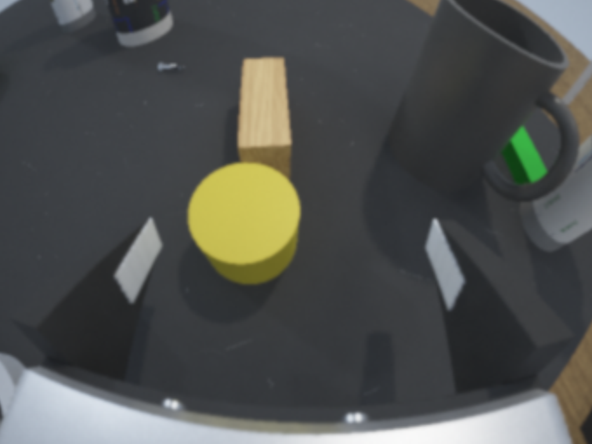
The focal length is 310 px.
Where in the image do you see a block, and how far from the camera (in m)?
(265, 115), 0.147 m

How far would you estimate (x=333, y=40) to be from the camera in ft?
0.778

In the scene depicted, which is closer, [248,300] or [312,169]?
[248,300]

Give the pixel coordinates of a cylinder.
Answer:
[246, 222]

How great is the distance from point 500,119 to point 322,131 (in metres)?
0.108

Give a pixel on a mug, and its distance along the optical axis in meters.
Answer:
(481, 96), 0.108 meters

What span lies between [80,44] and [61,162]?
18.4 centimetres

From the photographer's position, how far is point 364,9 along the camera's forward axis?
27.3 centimetres

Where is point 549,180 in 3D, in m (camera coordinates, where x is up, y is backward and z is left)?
(0.019, -0.110, -0.121)

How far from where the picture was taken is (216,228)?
0.396 ft

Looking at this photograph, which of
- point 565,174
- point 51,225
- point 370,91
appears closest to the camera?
point 565,174

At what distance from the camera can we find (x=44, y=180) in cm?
16.6

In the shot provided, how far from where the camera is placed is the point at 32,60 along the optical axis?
0.776 ft

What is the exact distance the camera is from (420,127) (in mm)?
148

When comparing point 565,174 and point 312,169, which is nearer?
point 565,174

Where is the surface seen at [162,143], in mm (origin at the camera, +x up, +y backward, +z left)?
(50, -180, 86)

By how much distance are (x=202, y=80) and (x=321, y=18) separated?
0.474ft

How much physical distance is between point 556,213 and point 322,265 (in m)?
0.144

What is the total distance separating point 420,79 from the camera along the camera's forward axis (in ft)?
0.437

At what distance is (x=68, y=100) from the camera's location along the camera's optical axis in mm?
200
